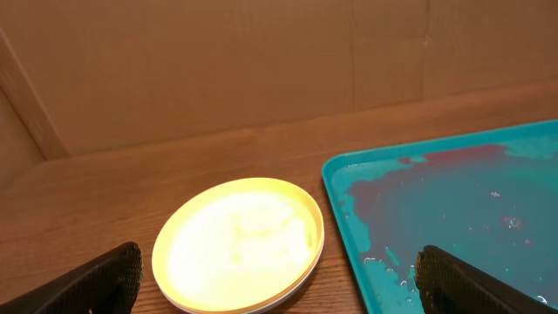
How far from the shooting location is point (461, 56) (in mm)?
570

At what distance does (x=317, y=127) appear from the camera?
56.1 cm

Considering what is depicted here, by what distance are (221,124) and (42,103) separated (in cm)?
37.0

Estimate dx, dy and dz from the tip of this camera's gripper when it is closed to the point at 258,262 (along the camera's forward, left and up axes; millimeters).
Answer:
(199, 22, -75)

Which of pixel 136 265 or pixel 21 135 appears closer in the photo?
pixel 136 265

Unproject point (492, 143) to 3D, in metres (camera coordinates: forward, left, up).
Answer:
(0.419, -0.316, 0.021)

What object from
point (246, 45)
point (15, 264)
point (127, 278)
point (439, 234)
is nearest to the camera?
point (127, 278)

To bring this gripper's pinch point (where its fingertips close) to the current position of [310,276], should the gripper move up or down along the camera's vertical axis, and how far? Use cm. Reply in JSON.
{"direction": "down", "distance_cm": 8.2}

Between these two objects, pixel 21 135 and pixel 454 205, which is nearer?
pixel 454 205

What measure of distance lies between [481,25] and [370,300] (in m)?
0.58

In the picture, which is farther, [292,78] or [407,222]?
[292,78]

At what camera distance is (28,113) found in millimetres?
592

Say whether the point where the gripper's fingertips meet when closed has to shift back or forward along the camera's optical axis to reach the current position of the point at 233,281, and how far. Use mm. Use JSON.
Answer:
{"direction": "forward", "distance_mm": 184}

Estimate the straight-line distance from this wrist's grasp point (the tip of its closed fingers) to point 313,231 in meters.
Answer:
0.22

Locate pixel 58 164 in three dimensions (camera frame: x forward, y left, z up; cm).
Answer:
(60.3, 47.7, -1.4)

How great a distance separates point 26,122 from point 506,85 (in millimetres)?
1027

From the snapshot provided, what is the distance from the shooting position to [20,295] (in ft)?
1.03

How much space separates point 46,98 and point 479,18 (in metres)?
0.88

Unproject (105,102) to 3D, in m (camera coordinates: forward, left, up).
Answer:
(0.586, 0.364, 0.115)

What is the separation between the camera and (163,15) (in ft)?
1.68

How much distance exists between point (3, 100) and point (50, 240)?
15.33 inches

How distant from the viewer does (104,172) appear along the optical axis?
538mm

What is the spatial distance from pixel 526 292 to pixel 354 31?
0.47 metres

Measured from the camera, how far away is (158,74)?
56.3 centimetres

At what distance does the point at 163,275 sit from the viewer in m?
0.28

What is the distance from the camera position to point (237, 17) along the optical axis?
52.0cm

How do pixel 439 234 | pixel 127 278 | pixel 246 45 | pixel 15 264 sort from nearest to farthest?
1. pixel 127 278
2. pixel 439 234
3. pixel 15 264
4. pixel 246 45
